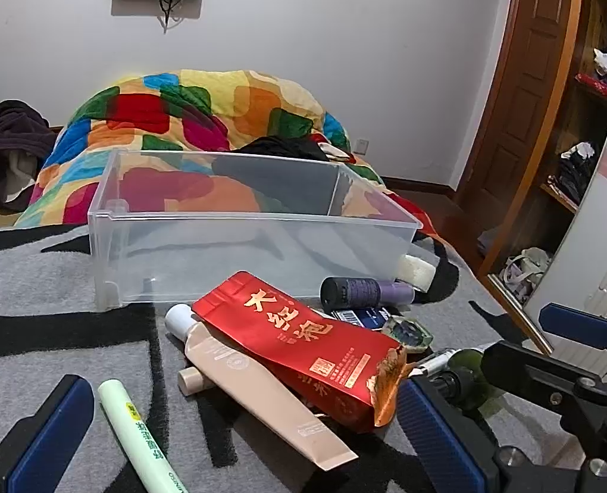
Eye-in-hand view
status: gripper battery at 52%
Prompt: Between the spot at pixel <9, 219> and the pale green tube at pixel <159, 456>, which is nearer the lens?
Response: The pale green tube at pixel <159, 456>.

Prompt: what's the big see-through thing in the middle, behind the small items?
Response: a clear plastic bin

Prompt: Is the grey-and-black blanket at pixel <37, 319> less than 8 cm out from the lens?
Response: No.

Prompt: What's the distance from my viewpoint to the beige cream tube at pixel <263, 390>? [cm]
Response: 17.3 cm.

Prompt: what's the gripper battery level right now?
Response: 52%

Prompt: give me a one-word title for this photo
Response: clutter

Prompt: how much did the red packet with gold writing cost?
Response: i can't tell what it cost from the photo.

